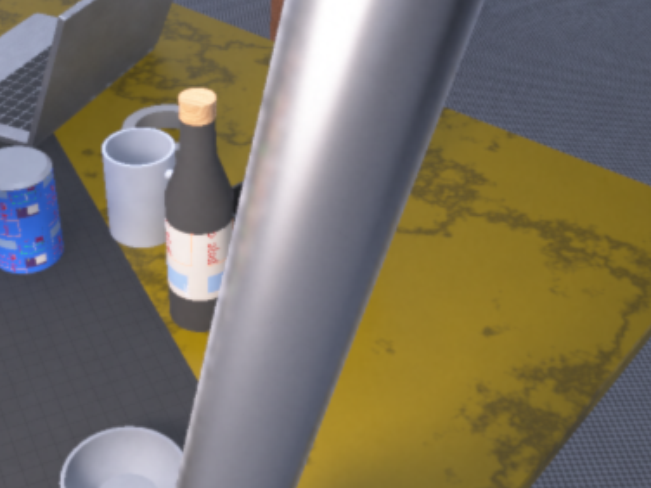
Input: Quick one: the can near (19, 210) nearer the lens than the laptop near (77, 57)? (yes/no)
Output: yes
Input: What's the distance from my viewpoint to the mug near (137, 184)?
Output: Approximately 91 cm.
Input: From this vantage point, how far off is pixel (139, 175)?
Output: I'd estimate 90 cm.
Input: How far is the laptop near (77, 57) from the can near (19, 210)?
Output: Estimated: 27 cm.
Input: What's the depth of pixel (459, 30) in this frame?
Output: Around 28 cm.
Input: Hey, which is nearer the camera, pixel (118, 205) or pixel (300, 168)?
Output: Closer: pixel (300, 168)
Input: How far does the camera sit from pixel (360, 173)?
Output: 30 cm or so.
